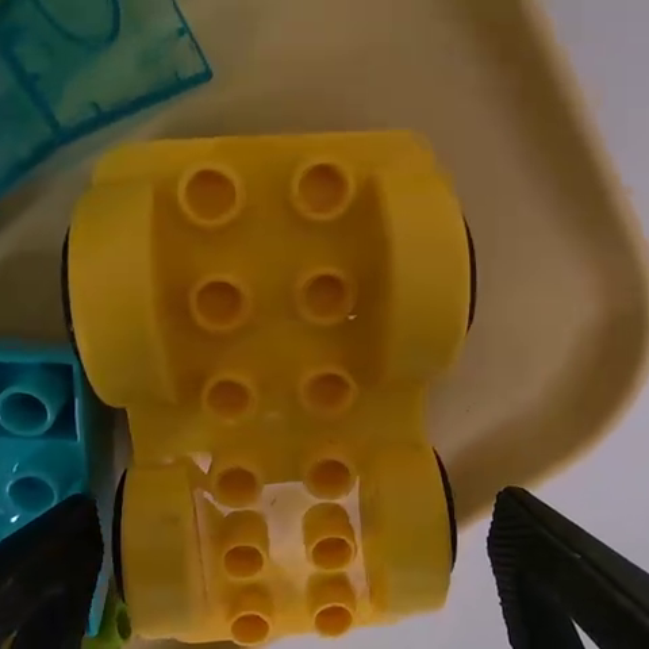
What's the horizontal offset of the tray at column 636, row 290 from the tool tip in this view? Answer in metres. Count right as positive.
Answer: 0.07
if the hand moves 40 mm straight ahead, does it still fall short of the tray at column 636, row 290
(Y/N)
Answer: N
